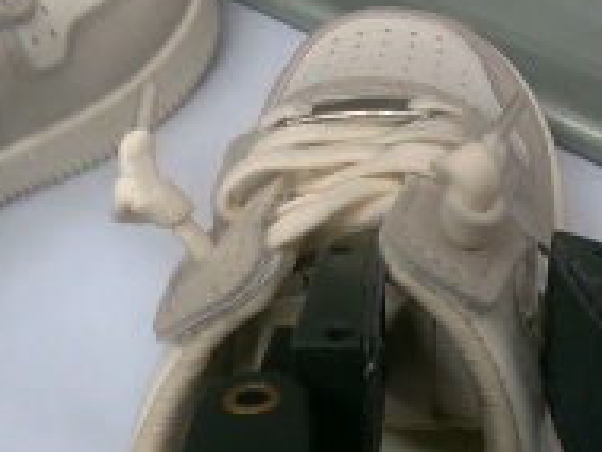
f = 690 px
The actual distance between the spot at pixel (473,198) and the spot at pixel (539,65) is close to 12.0 cm.
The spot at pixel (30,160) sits 19.6 cm from the camera.
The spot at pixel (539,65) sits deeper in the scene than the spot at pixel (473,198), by 10.3 cm.
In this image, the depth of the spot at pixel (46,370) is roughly 17.2 cm.
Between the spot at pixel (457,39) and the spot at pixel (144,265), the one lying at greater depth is the spot at pixel (144,265).
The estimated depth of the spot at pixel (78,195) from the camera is 20.2 cm.
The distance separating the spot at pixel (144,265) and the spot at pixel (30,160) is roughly 4.4 cm.
